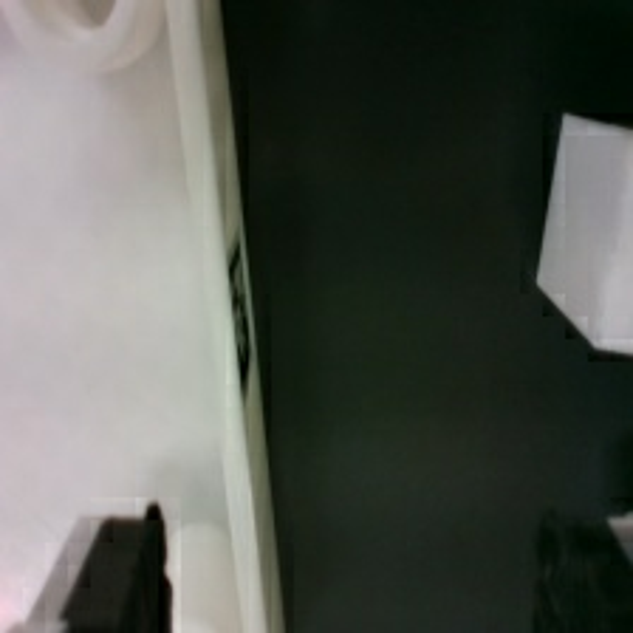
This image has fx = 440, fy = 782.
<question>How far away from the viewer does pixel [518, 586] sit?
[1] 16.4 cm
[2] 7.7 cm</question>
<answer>1</answer>
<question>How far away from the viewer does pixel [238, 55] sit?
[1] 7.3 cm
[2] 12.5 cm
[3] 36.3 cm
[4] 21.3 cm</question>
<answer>2</answer>
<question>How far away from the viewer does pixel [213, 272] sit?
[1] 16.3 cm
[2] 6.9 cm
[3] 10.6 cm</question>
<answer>3</answer>
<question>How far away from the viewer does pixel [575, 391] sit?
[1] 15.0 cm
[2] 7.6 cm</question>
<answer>1</answer>
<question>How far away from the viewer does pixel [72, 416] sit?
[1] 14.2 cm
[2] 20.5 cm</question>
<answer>1</answer>
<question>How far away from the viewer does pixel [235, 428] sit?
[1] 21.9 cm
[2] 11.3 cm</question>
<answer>2</answer>
